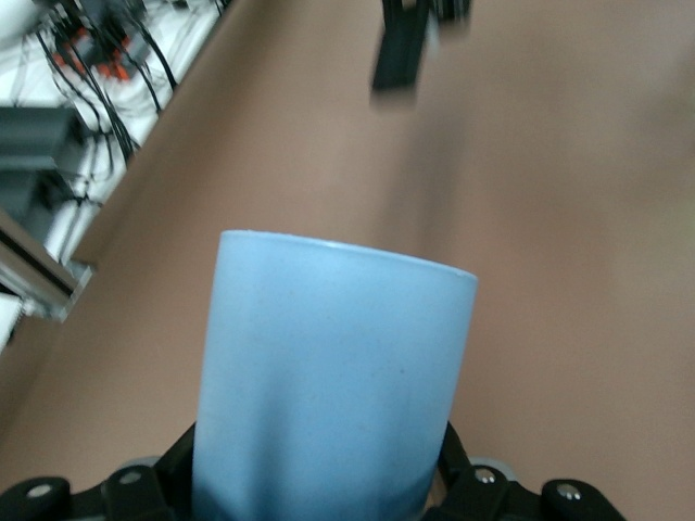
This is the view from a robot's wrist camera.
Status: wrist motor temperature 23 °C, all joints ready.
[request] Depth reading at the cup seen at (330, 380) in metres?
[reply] 0.090 m
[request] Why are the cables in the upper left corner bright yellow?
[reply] They aren't yellow; the cables there are black.
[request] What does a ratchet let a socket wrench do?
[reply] It lets the wrench turn a fastener one way while swinging back freely the other way.
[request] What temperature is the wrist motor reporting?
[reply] The wrist motor is reporting 23 °C.
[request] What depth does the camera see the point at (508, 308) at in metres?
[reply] 0.536 m
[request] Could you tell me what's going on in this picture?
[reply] A light-blue cup sits between black gripper parts above a plain brown surface, with dark cables and equipment in the top left corner.
